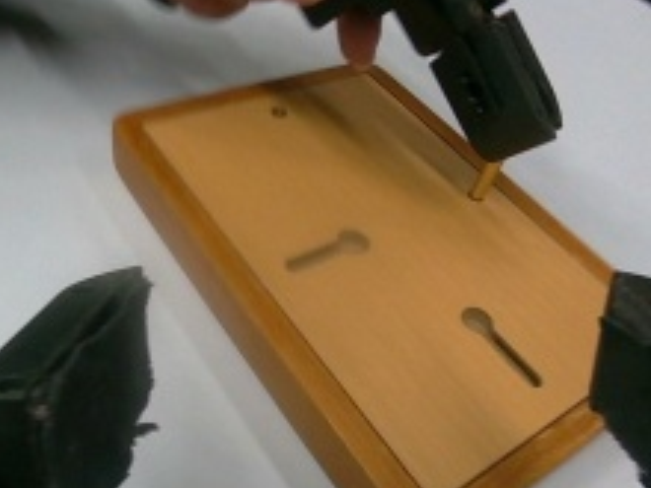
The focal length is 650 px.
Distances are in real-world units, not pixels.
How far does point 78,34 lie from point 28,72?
3.7 cm

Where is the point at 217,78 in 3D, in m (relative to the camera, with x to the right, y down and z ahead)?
(-0.048, -0.073, 0.289)

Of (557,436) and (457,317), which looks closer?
(557,436)

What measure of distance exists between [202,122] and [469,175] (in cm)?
9.8

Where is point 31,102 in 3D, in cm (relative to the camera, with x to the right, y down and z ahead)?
(-11.6, -5.6, 25.2)

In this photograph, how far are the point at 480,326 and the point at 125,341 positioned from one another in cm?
13.0

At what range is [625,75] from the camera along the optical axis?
1.231ft

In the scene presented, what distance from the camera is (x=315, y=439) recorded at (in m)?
0.165

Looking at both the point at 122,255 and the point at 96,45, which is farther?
the point at 96,45

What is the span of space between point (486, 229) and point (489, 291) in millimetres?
28

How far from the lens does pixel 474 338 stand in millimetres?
185

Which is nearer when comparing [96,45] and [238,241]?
[238,241]

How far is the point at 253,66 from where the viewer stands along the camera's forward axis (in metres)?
0.302

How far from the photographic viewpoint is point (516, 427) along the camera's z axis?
6.56 inches

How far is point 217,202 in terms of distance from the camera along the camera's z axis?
202 millimetres

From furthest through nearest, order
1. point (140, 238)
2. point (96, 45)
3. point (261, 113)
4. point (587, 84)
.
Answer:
point (587, 84) > point (96, 45) > point (261, 113) > point (140, 238)

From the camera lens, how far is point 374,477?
0.148 m

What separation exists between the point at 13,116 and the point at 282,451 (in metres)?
0.166

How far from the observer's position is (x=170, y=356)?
0.186 m

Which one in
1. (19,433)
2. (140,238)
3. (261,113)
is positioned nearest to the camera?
(19,433)

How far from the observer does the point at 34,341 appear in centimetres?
7.4

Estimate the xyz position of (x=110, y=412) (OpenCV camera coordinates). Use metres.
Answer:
(-0.027, 0.021, 0.080)

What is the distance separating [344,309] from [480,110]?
75 mm
